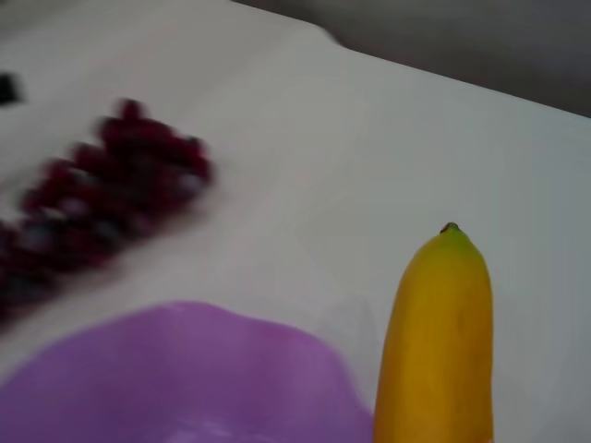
depth of the surface at (331, 119): 49.7 centimetres
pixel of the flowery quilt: not visible
the grape at (93, 208) distance to camera: 32.6 centimetres
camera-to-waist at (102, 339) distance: no waist in this image
